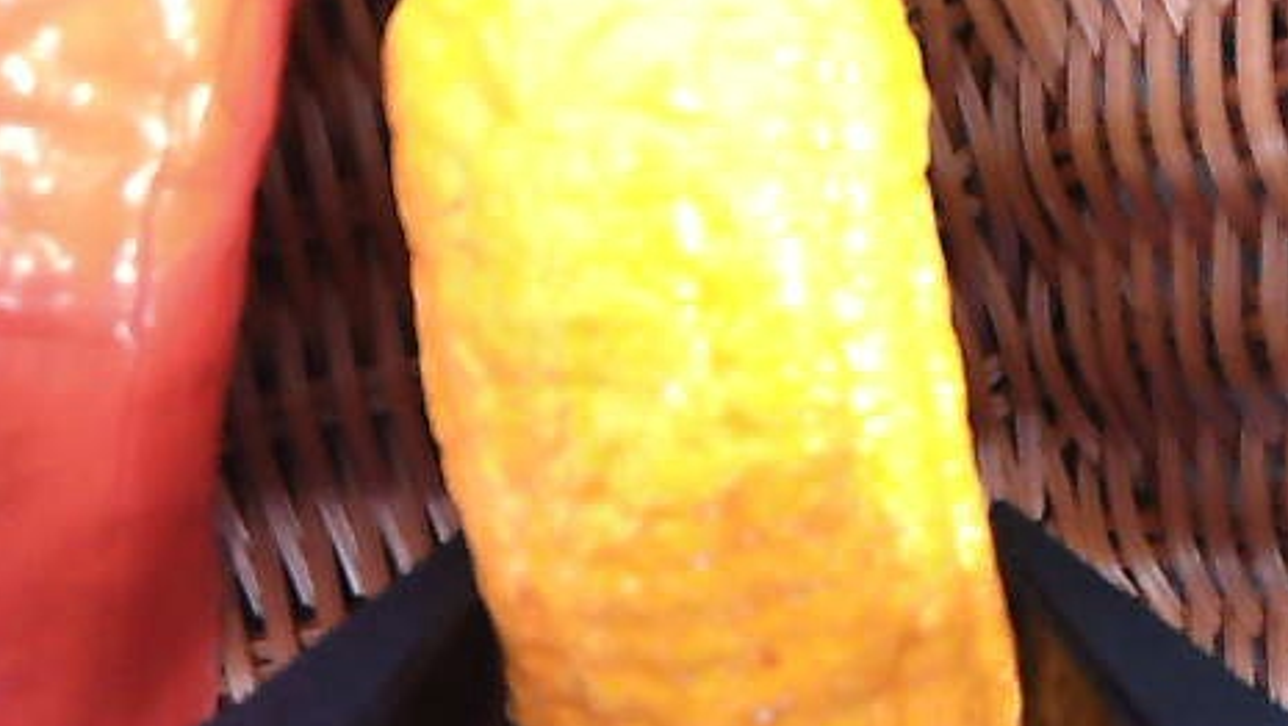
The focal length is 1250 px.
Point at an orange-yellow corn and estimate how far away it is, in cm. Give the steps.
Pixel: (704, 375)
Edge pixels: (437, 434), (959, 352)
Size in pixels = √((959 − 437)² + (434 − 352)²) = 528 px
Physical size ≈ 4.0 cm
Distance = focal length × physical size / size in pixels = 1250 × 4.0 / 528 = 9.5 cm
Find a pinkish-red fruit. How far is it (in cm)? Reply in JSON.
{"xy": [12, 264], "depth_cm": 10.3}
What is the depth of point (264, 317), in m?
0.14
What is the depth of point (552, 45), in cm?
8.9
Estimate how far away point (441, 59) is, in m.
0.09
